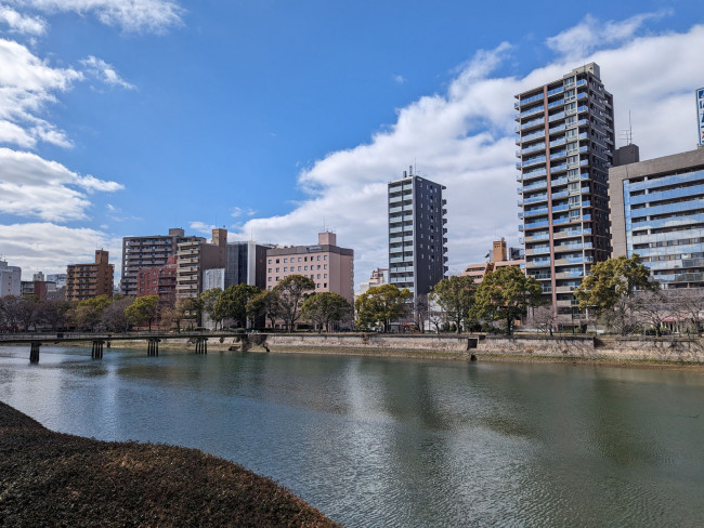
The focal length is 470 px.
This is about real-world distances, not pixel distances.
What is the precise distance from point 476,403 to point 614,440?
10.1 m

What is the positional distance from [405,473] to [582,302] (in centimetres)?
4662

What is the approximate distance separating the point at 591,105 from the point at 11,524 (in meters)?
90.1

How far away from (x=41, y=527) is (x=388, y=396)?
2676 cm

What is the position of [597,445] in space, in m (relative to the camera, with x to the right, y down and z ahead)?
(10.56, 7.81, 20.14)

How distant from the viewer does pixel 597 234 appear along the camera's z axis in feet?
252

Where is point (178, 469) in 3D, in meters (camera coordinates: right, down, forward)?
(-3.99, 4.71, 10.73)

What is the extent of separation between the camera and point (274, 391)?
3556 centimetres

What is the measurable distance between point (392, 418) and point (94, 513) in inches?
757

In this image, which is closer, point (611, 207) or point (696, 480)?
point (696, 480)

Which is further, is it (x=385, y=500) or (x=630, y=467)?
(x=630, y=467)

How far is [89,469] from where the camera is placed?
33.1 ft

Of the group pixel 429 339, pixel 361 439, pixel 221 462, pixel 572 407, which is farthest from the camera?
pixel 429 339

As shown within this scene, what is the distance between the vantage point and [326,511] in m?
13.4

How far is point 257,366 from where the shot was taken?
55.4m

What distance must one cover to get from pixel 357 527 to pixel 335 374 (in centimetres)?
3364

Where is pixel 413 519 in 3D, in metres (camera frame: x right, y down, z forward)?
(1.69, 7.08, 12.94)

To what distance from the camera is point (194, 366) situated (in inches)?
2249

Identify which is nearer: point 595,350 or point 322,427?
point 322,427

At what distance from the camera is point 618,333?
2099 inches

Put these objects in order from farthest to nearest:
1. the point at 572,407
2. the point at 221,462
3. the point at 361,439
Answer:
1. the point at 572,407
2. the point at 361,439
3. the point at 221,462

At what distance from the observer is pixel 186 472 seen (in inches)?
416

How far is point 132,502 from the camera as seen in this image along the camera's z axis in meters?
8.85
